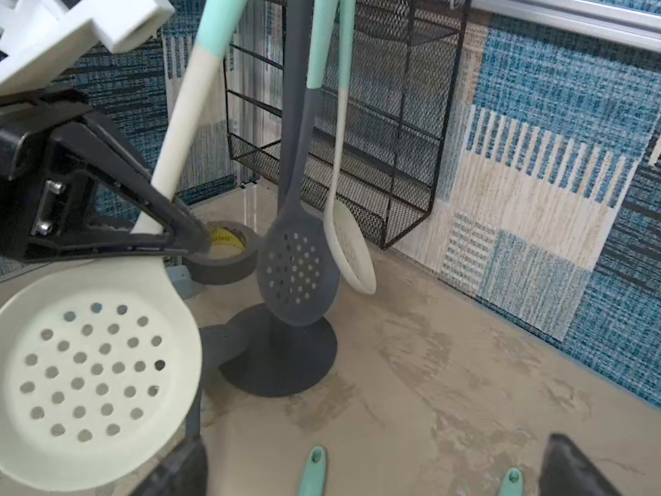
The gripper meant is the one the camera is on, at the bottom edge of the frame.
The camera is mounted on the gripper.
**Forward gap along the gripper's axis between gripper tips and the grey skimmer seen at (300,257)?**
33.1cm

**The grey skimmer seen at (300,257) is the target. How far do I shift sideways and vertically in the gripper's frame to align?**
7.9cm to the left, 16.0cm down

